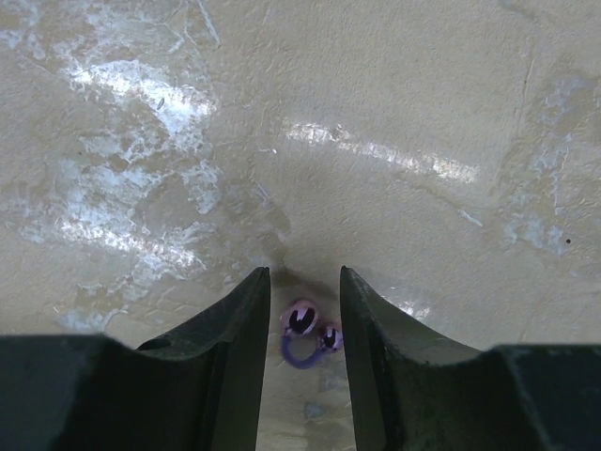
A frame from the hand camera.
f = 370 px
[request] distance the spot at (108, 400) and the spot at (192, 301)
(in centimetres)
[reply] The distance is about 13.0 cm.
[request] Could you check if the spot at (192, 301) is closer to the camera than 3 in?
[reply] no
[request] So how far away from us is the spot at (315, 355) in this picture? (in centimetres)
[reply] It's 16.4 cm away.
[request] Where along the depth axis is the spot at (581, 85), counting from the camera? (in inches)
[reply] That's 5.9 in.
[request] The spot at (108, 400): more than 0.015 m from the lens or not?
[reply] yes
